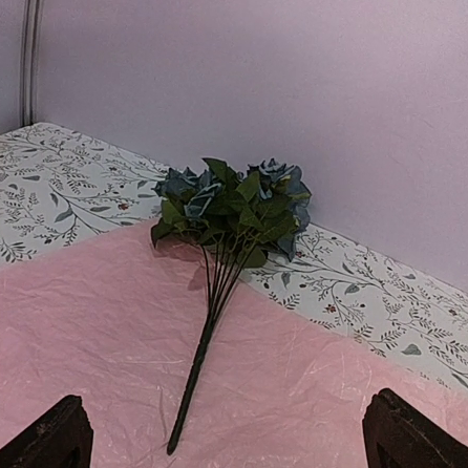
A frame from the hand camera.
Question: To get my fingers lined up with the pink paper at (97, 321), which way and how far do I move sideways?
Answer: left: 0.12 meters

Question: Is the gripper going to be short of the pink paper at (97, 321) even after moving 0.15 meters in the direction it points? (Y/N)
Answer: Y

Question: Is it a move to the right to line the TCP up with the green leaf at (248, 188)? (Y/N)
Answer: Y

Question: how far do the fingers have to go forward to get to the green leaf at (248, 188)
Answer: 0.37 meters

